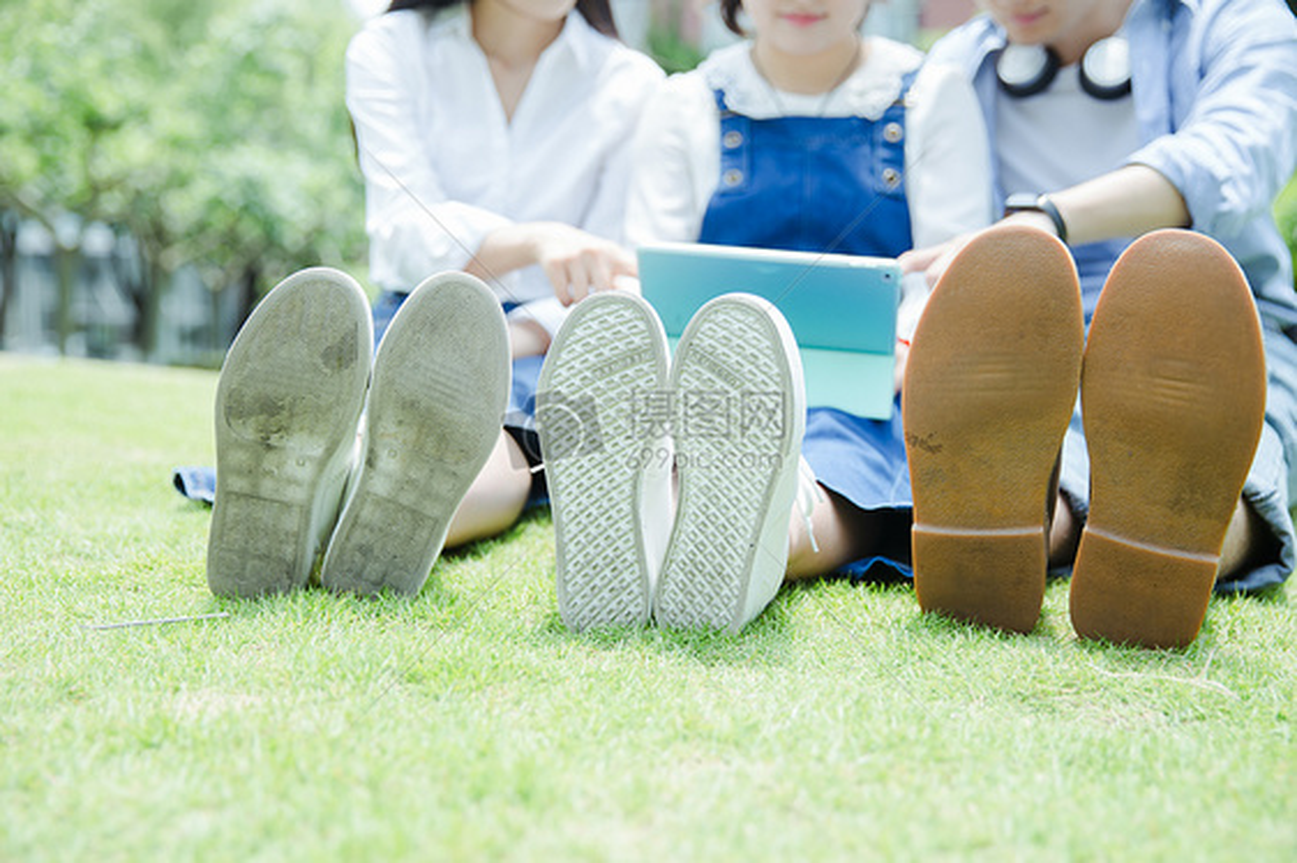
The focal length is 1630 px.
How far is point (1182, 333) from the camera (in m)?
1.189
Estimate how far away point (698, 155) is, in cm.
167.4
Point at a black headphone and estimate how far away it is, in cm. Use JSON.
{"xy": [1046, 68], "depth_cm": 164.7}
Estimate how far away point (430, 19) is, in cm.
181.1
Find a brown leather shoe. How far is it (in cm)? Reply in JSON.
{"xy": [1164, 439], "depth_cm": 120.0}
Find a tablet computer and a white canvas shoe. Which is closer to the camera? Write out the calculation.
Tablet computer: pixel (808, 305), depth ~ 144.7 cm
White canvas shoe: pixel (732, 464), depth ~ 124.8 cm
Compare the depths: 124.8 < 144.7
Closer: white canvas shoe
